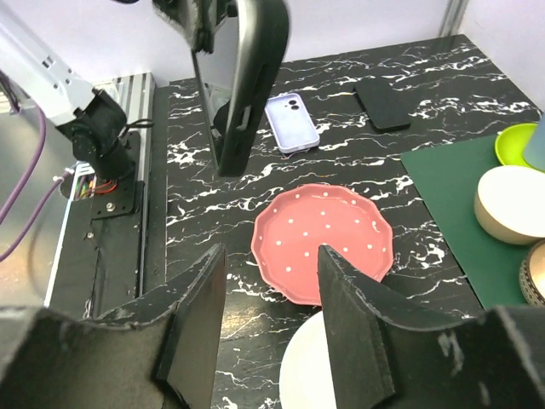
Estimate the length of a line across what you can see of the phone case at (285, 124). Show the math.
Real size: about 7.7 cm
Edge pixels: (272, 130), (309, 115)
Apparent size = sqrt((309 - 272)^2 + (130 - 115)^2) = 40 px
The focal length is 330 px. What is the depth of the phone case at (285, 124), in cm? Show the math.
Distance = focal length * real size / apparent size = 330 * 7.7 / 40 = 63.5 cm
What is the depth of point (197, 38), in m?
0.17
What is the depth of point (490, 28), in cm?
70.3
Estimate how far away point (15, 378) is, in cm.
3.4
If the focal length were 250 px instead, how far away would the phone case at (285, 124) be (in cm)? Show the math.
Distance = focal length * real size / apparent size = 250 * 7.7 / 40 = 48.1 cm
